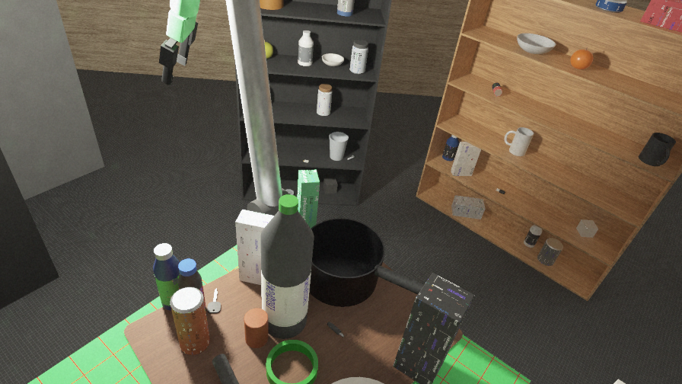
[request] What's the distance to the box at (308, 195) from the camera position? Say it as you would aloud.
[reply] ninety-five centimetres
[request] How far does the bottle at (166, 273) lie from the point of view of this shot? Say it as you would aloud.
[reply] eighty-one centimetres
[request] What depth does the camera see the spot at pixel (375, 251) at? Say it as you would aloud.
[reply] ninety-eight centimetres
